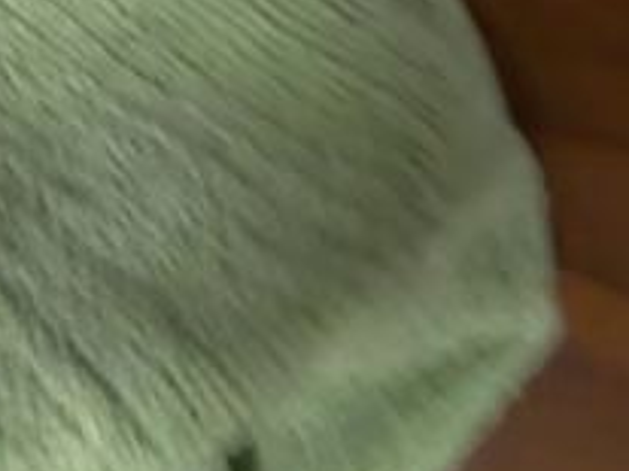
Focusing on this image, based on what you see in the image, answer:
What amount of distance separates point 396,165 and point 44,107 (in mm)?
73

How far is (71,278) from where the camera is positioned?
0.641ft

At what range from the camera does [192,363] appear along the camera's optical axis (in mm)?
199

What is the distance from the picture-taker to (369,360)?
21.0cm

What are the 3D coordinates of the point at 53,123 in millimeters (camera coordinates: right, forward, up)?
(-53, 198, 23)

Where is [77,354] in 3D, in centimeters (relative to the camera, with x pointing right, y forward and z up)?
(-4.8, 19.4, -2.4)

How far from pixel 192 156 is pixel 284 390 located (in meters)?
0.052

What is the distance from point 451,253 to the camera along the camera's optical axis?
21.4 cm

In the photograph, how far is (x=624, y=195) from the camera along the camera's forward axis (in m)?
0.222

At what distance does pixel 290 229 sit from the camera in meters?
0.205

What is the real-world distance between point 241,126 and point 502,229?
0.194ft

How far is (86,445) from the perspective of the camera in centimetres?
19.3

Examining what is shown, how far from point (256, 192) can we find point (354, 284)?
0.091 feet

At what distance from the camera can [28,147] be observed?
19.6cm

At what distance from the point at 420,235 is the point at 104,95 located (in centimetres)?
7.1

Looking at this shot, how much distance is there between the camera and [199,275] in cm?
20.1

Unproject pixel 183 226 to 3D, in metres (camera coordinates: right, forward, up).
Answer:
(-0.027, 0.201, 0.002)

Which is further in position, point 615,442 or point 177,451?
point 615,442

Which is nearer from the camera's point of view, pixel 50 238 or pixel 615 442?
pixel 50 238

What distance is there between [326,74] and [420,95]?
20 millimetres

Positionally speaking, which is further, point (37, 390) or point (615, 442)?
point (615, 442)
